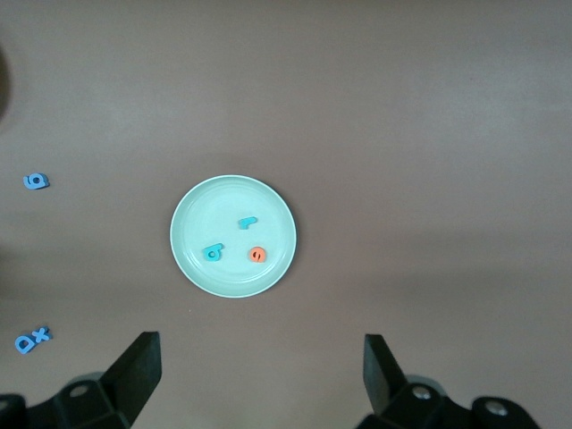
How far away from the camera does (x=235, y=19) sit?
0.52 metres

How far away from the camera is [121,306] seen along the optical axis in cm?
59.4

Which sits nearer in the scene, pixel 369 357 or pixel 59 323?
pixel 369 357

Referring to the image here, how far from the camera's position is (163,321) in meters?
0.60

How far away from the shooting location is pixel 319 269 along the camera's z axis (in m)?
0.58

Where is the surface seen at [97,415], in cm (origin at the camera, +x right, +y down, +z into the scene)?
(-5.3, 5.5, 9.5)

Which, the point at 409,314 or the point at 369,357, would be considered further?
the point at 409,314

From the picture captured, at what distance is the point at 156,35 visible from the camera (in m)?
0.52

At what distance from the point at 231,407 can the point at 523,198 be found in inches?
24.26

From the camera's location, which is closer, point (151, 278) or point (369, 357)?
point (369, 357)

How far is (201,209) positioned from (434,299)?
41.8 centimetres

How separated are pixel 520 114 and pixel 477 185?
12.5cm

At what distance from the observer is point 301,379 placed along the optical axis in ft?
2.01

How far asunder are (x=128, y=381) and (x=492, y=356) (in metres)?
0.66

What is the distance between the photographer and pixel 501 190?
21.79 inches

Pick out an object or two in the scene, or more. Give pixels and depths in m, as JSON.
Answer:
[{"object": "green plate", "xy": [202, 228], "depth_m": 0.564}]

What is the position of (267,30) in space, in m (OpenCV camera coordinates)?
(-0.031, -0.280, 0.520)

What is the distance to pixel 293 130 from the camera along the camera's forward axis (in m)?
0.54
